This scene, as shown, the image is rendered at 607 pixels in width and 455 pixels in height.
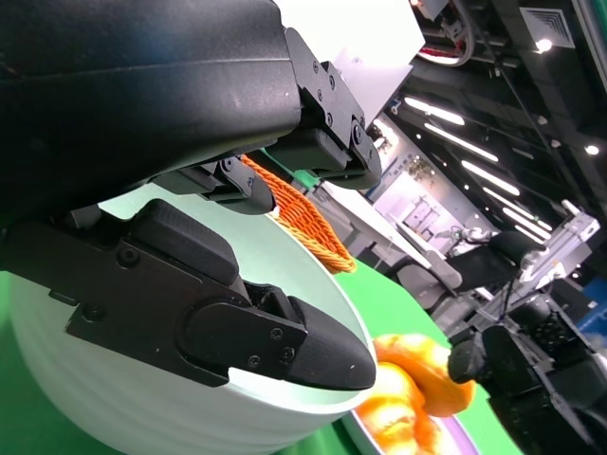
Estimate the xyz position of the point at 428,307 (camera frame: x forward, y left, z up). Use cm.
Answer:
(193.2, -61.8, -41.5)

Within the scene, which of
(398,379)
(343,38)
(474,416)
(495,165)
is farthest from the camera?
(495,165)

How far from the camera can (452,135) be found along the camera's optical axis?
5.666 meters

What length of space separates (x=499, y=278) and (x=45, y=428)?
7.289 feet

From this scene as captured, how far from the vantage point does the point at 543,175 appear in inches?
215.75

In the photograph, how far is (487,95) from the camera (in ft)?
15.520

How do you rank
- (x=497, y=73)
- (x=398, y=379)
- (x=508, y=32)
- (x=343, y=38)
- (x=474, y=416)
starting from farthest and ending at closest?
(x=497, y=73)
(x=508, y=32)
(x=343, y=38)
(x=474, y=416)
(x=398, y=379)

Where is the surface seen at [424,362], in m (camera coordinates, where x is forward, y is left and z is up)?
(0.344, -0.107, -0.125)

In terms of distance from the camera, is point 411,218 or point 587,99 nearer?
point 587,99

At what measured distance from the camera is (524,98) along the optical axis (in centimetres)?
440.6

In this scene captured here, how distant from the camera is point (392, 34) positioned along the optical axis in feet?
7.101

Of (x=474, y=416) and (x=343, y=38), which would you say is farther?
(x=343, y=38)

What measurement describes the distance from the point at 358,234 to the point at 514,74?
4172mm

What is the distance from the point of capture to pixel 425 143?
5.834 meters

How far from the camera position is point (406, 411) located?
304mm

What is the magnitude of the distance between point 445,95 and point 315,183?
5153 millimetres

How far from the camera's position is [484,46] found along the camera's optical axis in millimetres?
4325

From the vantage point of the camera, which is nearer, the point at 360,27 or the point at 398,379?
the point at 398,379

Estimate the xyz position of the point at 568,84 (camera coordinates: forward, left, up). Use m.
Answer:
(3.815, -2.701, 1.497)

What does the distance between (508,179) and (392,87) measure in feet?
16.630

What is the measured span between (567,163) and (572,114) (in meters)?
0.976

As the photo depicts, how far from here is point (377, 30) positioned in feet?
6.890

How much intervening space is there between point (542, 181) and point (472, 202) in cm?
102.1
